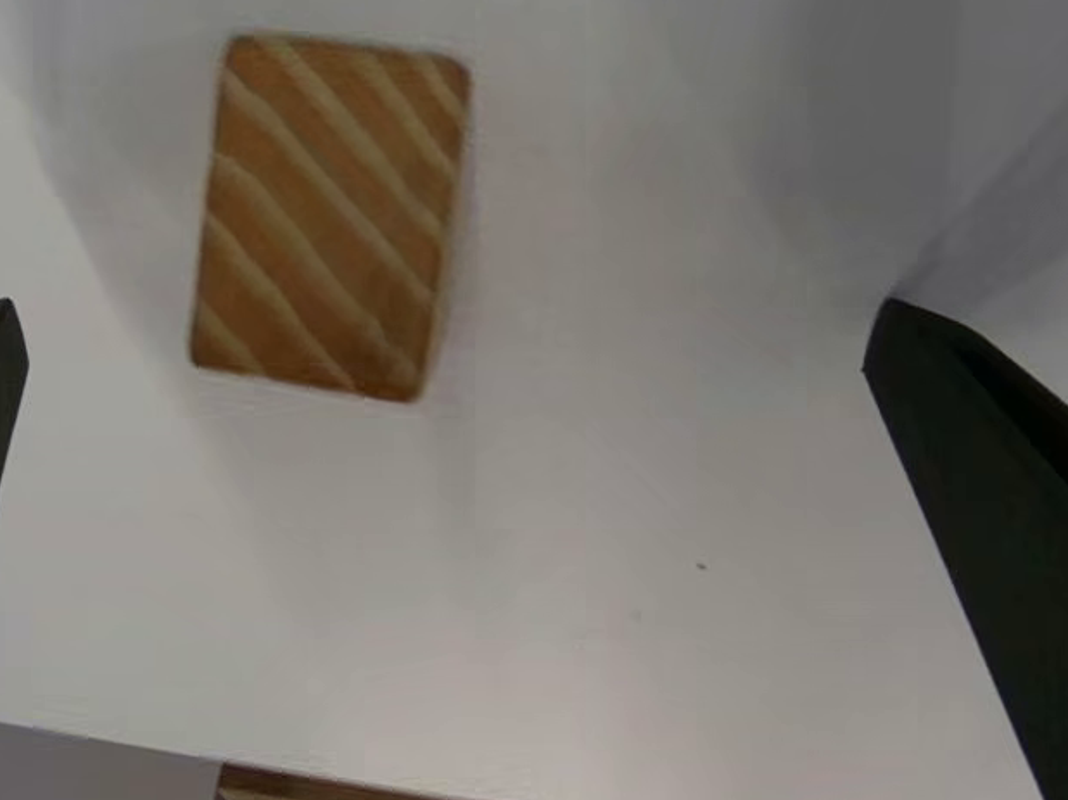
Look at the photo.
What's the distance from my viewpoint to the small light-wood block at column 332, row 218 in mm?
115 millimetres
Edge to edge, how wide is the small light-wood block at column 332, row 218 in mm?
26 millimetres
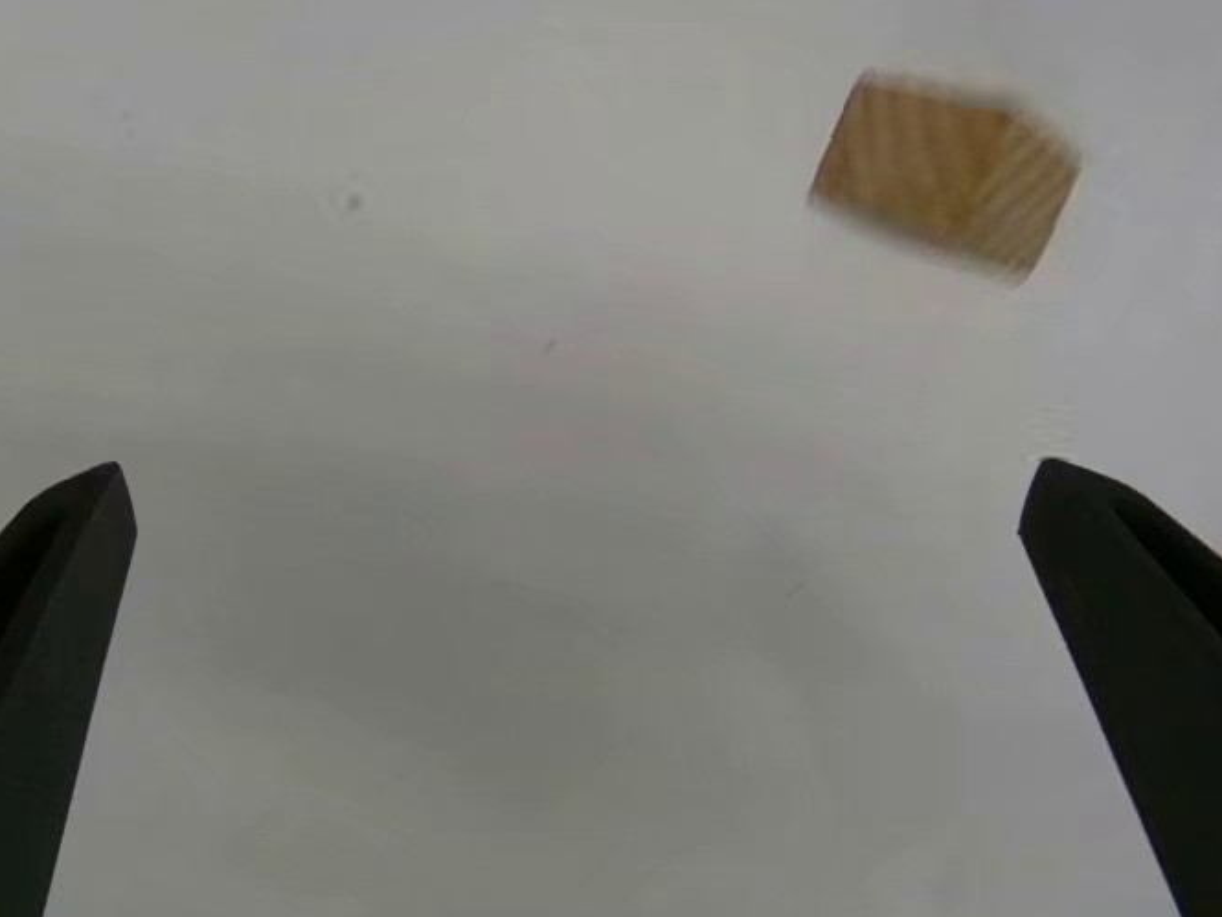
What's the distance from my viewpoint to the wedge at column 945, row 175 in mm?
234 millimetres
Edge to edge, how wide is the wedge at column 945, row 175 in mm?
31 millimetres
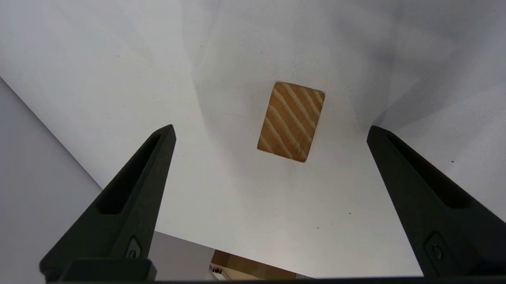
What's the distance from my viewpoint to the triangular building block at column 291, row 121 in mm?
124 millimetres
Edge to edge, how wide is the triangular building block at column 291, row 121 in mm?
25 millimetres
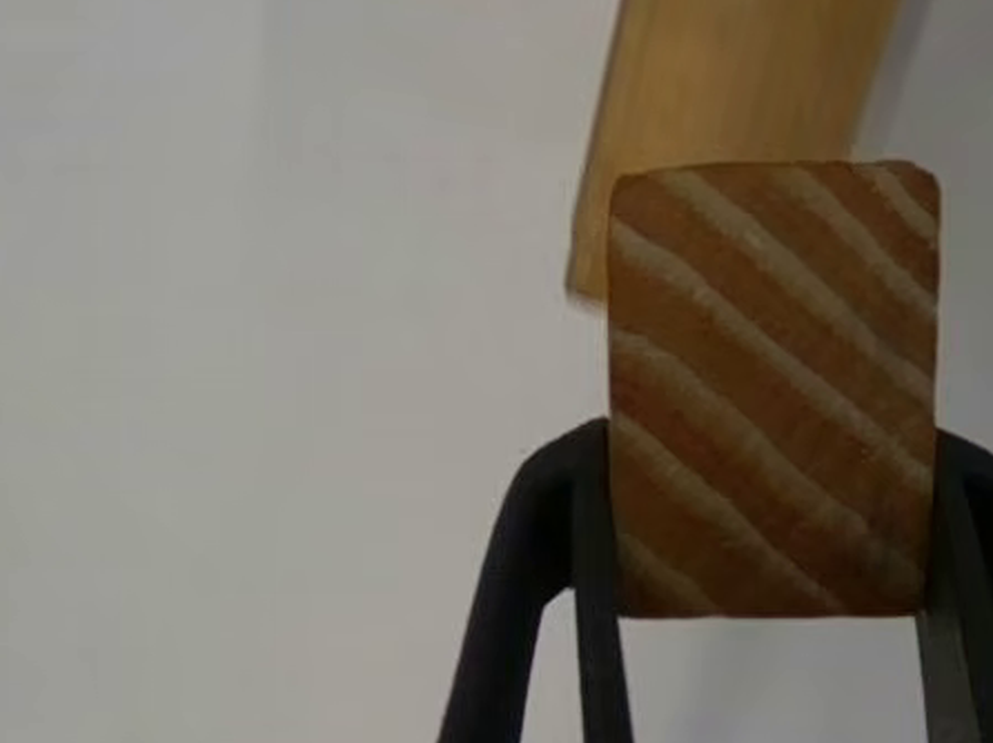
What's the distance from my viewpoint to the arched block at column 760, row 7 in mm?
156 millimetres
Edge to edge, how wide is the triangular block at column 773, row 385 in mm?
24 millimetres
